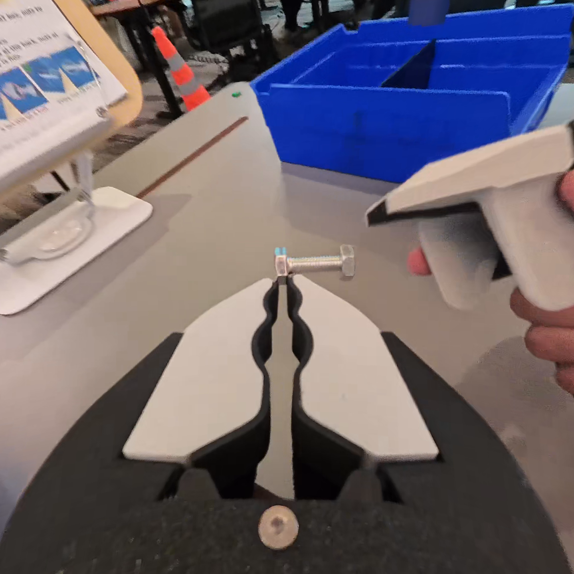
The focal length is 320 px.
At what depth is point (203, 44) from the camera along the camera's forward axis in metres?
2.48

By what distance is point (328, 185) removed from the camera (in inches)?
16.19

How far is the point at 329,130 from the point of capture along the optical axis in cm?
38.2

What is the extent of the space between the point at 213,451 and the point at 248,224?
0.35 m

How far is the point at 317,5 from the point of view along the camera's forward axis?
2.98 meters

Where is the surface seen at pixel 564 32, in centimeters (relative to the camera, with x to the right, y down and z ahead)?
(29.8, -27.1, 36.5)

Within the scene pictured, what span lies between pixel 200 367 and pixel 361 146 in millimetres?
357

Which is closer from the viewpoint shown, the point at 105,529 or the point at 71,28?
the point at 105,529

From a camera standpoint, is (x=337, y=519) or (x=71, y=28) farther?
(x=71, y=28)

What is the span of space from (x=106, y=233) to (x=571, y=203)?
47.2 centimetres

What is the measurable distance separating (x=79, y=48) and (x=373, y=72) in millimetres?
384

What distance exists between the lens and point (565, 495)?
0.544 feet

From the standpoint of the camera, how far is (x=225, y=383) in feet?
0.25

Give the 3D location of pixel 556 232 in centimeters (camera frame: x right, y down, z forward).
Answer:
(9.1, -1.8, 11.1)

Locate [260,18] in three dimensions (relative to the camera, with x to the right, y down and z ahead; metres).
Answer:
(-0.203, -2.024, 2.564)

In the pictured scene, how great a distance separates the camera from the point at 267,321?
0.325 ft

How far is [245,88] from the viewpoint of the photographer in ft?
2.38

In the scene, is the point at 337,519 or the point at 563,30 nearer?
the point at 337,519

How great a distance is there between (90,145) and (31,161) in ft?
0.22

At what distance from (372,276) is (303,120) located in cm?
21.7

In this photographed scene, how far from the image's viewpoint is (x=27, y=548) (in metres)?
0.05
